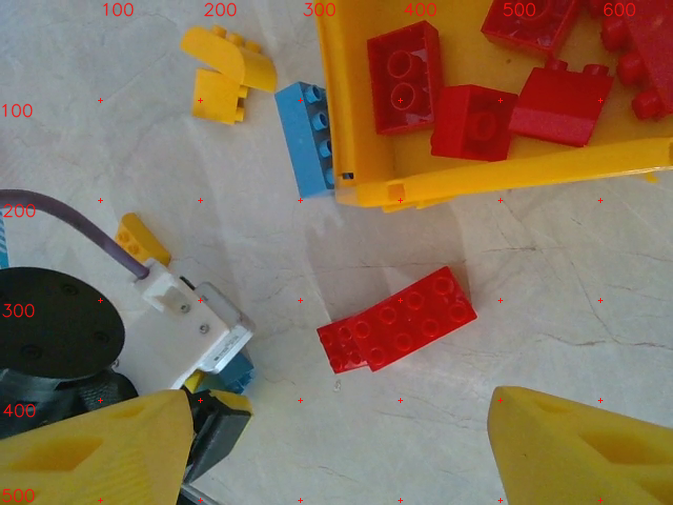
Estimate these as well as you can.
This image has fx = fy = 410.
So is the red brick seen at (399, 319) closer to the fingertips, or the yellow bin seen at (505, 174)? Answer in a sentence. Out of the red brick seen at (399, 319) and the yellow bin seen at (505, 174), the TCP is closer to the yellow bin.
